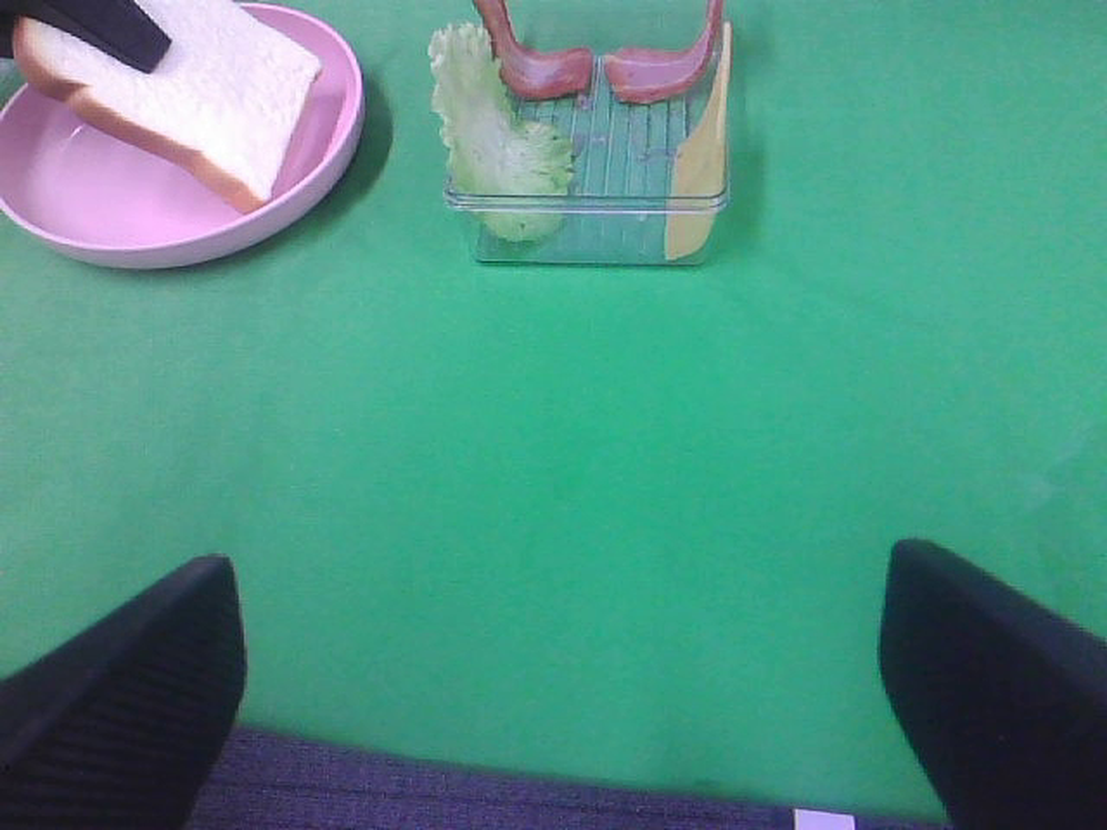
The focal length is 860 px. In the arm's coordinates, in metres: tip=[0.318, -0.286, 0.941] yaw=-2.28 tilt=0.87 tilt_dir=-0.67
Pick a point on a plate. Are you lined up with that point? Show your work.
Plate: pixel (97, 197)
Going straight down, the gripper lands at: (564, 760)
Gap right in the image ≈ -0.246 m
Gap up in the image ≈ 0.283 m
Image right, in the arm's axes = (cos(yaw), sin(yaw)) = (cos(-2.28), sin(-2.28)) = (-0.651, -0.759)
Image up, in the arm's axes = (-sin(yaw), cos(yaw)) = (0.759, -0.651)
Move = gap right * image right + gap up * image up = -0.246 * (-0.651, -0.759) + 0.283 * (0.759, -0.651) = (0.375, 0.002) m
New position = tip + move = (0.318, -0.286) + (0.375, 0.002) = (0.693, -0.284) m
Distance to move = sqrt(0.375^2 + 0.002^2) = 0.375 m
Lined up (within 0.02 m)? 0.375 >= 0.02, so no
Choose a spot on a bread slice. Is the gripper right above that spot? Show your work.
Bread slice: pixel (220, 102)
Going straight down, the gripper lands at: (564, 760)
Gap right in the image ≈ -0.180 m
Gap up in the image ≈ 0.326 m
Image right, in the arm's axes = (cos(yaw), sin(yaw)) = (cos(-2.28), sin(-2.28)) = (-0.651, -0.759)
Image up, in the arm's axes = (-sin(yaw), cos(yaw)) = (0.759, -0.651)
Move = gap right * image right + gap up * image up = -0.180 * (-0.651, -0.759) + 0.326 * (0.759, -0.651) = (0.365, -0.076) m
New position = tip + move = (0.318, -0.286) + (0.365, -0.076) = (0.683, -0.362) m
Distance to move = sqrt(0.365^2 + (-0.076)^2) = 0.373 m
Lined up (within 0.02 m)? 0.373 >= 0.02, so no
